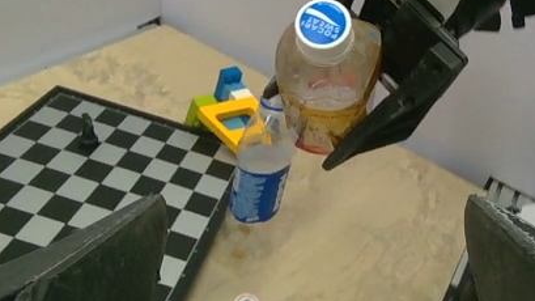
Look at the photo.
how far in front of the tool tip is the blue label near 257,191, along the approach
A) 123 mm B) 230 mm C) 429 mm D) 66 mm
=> B)
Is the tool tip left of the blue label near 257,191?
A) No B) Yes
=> A)
